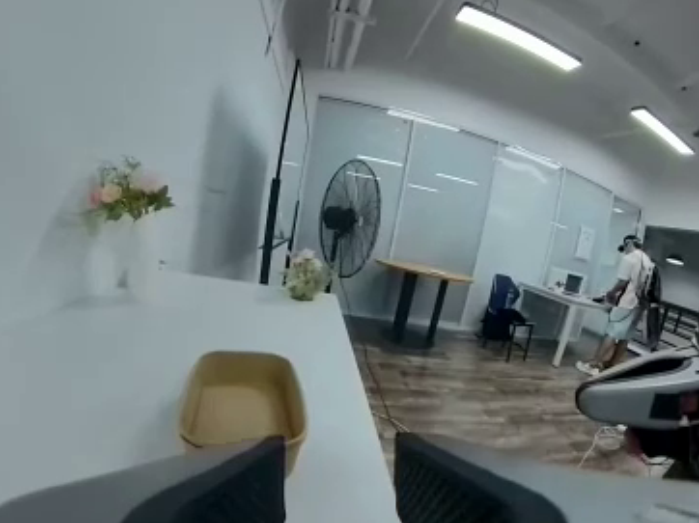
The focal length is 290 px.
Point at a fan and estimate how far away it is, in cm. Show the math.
Position in the image: (352, 199)
Opposite edges: (321, 218), (379, 218)
Span in the image = 379 - 321 = 58 px
Real span ≈ 39.0 cm
Depth = focal length · real span / span in the image = 290 · 39.0 / 58 = 195.0 cm
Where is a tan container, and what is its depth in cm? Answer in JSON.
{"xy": [240, 394], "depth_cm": 34.0}
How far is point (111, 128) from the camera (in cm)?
50.0
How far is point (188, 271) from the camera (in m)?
1.110
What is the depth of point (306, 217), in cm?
310.4
